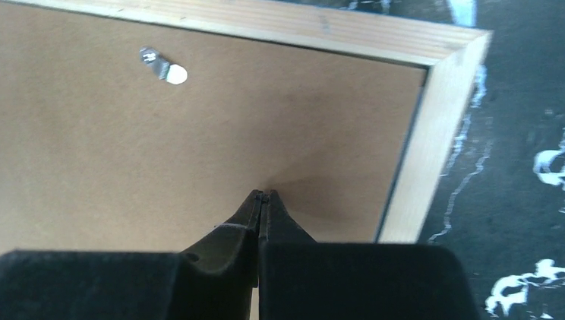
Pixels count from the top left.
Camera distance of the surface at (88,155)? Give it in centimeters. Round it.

About 18 cm.

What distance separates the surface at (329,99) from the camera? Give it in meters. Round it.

About 0.14 m.

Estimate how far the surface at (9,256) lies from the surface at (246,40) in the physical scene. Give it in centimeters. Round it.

About 12 cm.

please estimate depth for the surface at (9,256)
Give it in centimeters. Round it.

About 3 cm.

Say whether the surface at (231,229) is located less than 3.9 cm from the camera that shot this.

No.

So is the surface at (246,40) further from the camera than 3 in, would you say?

Yes.

